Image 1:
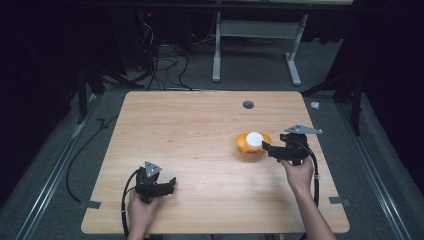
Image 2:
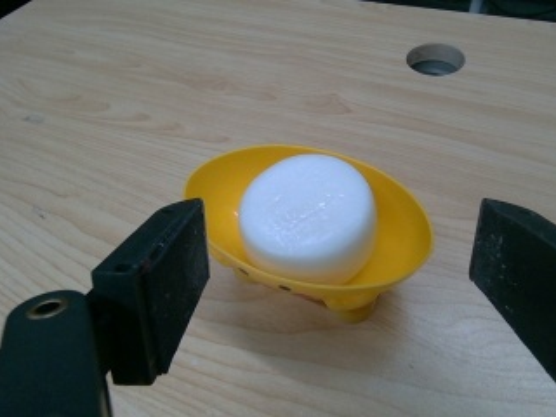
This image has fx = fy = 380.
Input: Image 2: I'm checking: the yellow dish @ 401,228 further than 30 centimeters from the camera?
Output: No.
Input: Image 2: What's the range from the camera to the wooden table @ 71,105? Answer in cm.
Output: 37.5 centimeters.
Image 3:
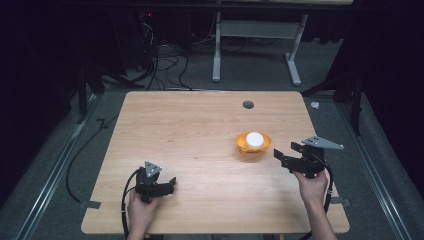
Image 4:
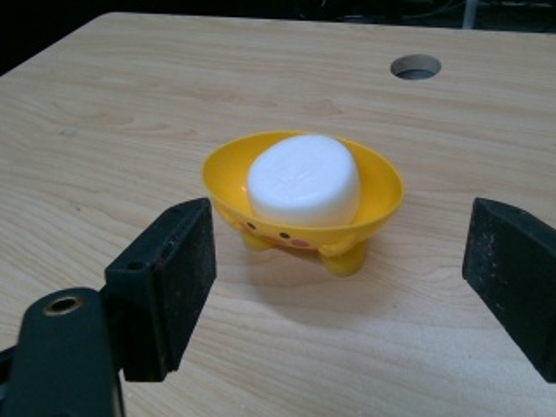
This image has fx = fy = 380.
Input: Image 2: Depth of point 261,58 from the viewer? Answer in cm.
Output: 37.0 centimeters.
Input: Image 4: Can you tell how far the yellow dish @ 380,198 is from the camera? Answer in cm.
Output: 21.8 centimeters.
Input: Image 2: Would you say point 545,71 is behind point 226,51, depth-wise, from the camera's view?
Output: No.
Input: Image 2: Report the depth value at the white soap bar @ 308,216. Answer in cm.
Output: 16.8 centimeters.
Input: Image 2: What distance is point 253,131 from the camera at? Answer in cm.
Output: 30.8 centimeters.
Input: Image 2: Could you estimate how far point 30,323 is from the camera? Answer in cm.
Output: 6.2 centimeters.
